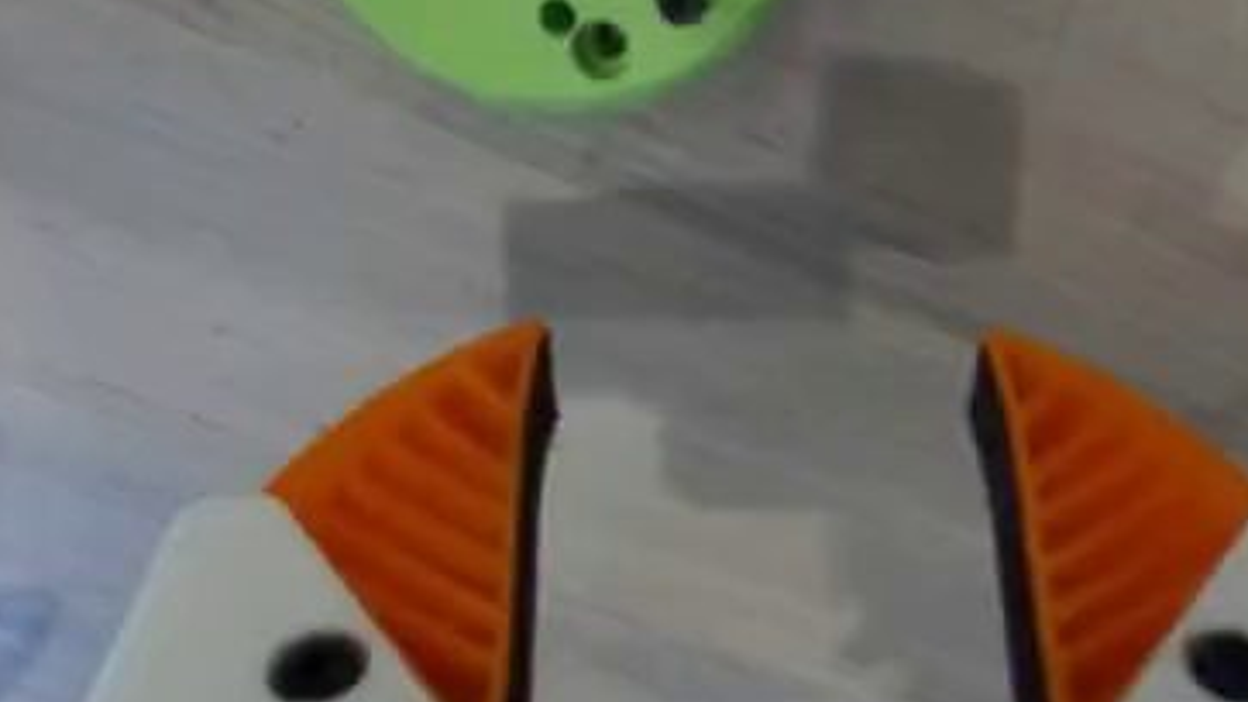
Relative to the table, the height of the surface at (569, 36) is 2 centimeters.
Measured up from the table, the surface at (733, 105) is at 0 centimeters.
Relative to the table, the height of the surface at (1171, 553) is 14 centimeters.
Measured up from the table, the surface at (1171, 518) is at 14 centimeters.
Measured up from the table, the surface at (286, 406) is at 0 centimeters.
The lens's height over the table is 23 centimeters.
